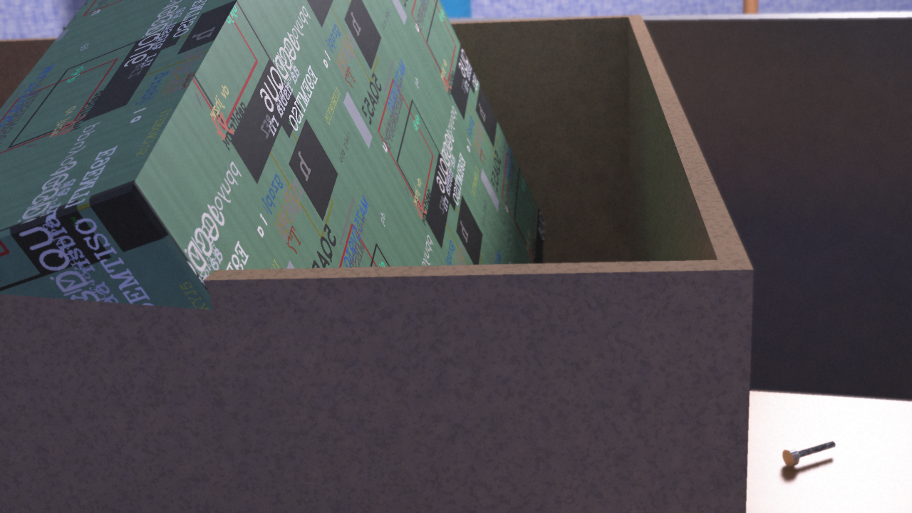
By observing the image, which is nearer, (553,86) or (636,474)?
(636,474)

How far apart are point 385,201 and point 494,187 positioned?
0.101 meters

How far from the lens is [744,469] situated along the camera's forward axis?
0.690 ft

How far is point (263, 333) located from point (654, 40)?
23.86 inches

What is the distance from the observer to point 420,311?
206 mm

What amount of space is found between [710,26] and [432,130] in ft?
1.498

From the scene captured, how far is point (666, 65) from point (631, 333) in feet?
1.964

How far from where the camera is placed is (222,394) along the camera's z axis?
0.702 ft

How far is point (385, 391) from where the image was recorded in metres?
0.211

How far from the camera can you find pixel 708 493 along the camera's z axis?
0.697ft

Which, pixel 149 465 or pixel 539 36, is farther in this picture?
pixel 539 36

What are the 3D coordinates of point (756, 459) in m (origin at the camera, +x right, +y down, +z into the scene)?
(0.119, 0.081, 0.485)

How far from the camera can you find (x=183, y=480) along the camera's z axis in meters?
0.220

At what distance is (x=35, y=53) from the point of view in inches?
19.73

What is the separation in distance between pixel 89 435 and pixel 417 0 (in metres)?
0.199

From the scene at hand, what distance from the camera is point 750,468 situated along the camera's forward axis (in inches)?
18.83

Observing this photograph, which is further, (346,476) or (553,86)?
(553,86)

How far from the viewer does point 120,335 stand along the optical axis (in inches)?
8.34

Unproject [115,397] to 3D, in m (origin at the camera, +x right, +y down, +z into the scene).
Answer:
(-0.060, 0.025, 0.216)

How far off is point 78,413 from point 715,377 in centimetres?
11.2

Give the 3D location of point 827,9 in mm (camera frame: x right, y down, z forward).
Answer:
(1136, -755, 3730)
